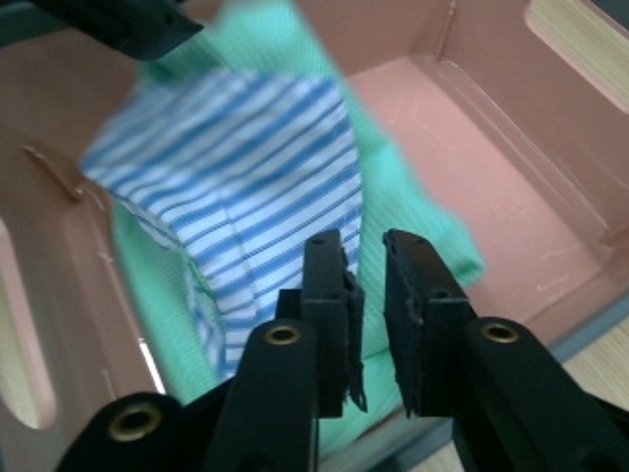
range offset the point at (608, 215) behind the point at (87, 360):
36 mm.
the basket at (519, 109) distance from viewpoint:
242 mm.
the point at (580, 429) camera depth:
49 mm.
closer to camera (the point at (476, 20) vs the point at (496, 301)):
The point at (496, 301).
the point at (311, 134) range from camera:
144 mm.
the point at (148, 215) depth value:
151 mm.
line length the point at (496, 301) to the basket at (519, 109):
117 mm.
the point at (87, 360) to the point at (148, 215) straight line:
76 mm.
